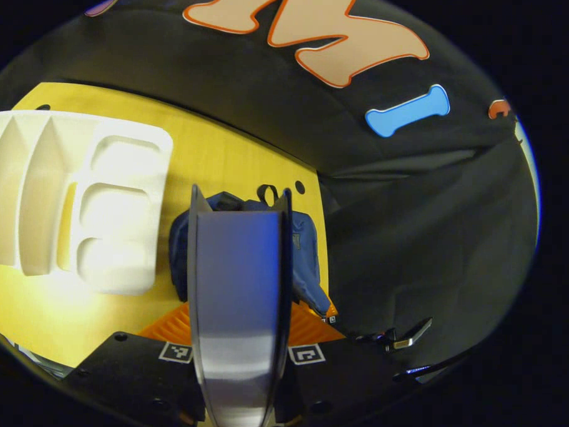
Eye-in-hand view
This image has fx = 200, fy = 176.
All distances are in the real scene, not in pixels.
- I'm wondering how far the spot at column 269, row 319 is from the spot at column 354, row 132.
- 21.8 inches
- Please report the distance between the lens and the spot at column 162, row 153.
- 8.8 inches
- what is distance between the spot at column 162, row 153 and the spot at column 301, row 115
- 13.8 inches
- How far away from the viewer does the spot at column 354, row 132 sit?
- 19.3 inches
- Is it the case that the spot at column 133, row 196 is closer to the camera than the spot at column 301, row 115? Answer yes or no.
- yes
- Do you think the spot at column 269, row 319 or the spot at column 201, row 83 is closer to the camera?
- the spot at column 269, row 319
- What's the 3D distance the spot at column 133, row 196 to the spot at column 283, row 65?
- 14.2 inches
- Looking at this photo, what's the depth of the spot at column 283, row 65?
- 10.9 inches
